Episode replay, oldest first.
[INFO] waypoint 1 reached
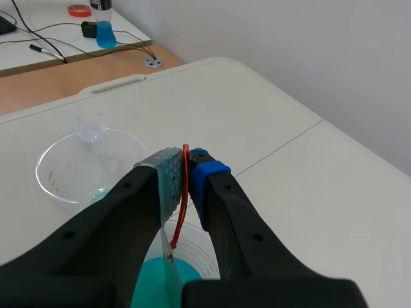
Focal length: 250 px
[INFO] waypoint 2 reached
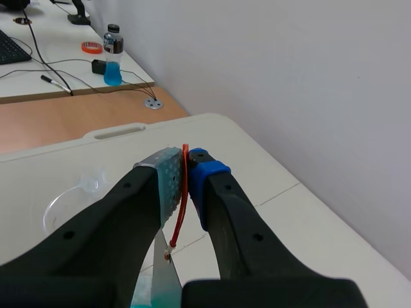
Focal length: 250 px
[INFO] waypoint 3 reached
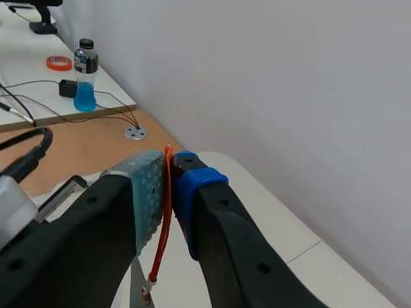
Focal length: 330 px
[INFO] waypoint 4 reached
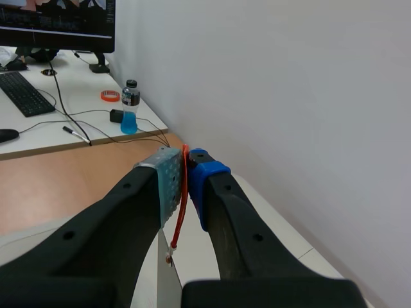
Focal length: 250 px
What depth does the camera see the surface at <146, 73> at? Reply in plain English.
The image puts the surface at <146, 73> at a depth of 123.6 cm.

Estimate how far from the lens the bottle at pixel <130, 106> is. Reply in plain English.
From the lens, the bottle at pixel <130, 106> is about 98.1 cm away.

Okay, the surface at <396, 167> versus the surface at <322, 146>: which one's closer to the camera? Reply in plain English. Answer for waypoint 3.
Between the surface at <322, 146> and the surface at <396, 167>, the nearer to the camera turns out to be the surface at <396, 167>.

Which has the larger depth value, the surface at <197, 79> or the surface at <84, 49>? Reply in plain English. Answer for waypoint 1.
Comparing how far the surface at <197, 79> and the surface at <84, 49> are from the camera, the farther is the surface at <84, 49>.

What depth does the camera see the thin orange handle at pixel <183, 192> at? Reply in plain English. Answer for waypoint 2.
The depth of the thin orange handle at pixel <183, 192> is 12.9 cm.

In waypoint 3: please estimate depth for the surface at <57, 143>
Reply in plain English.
Relative to the camera, the surface at <57, 143> sits at a depth of 91.3 cm.

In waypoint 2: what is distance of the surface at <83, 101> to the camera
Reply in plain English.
Looking through the camera, the surface at <83, 101> is about 89.0 cm away.

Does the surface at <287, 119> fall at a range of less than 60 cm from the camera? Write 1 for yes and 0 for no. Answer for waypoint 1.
1

